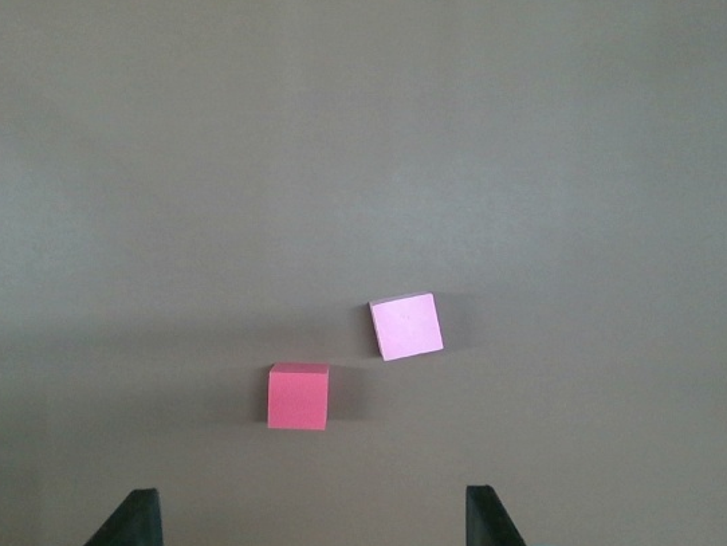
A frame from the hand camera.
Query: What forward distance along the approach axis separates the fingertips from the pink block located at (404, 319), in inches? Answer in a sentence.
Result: The fingertips would draw level with the pink block located at (404, 319) after a forward move of 14.5 inches.
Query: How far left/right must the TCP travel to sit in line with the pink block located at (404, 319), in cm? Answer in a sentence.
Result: Lining my fingers up with the pink block located at (404, 319) takes a sideways move of 7.0 centimeters to the right.
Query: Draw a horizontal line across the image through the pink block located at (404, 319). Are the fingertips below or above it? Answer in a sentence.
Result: In the image, the fingertips are below the pink block located at (404, 319).
